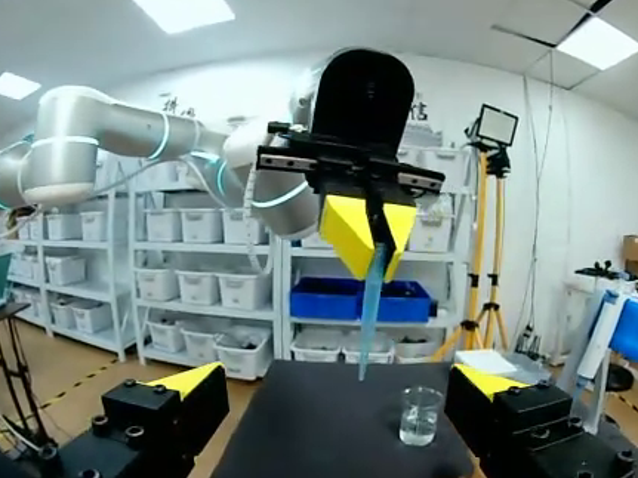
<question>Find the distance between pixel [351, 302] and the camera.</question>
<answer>179.7 cm</answer>
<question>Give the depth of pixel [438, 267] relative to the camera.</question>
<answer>231.1 cm</answer>
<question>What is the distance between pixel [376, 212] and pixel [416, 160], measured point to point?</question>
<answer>183.9 cm</answer>
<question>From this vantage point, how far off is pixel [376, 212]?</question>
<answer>16.7 cm</answer>
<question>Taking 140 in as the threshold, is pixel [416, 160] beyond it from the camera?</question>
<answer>no</answer>
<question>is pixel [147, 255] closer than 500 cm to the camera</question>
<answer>yes</answer>
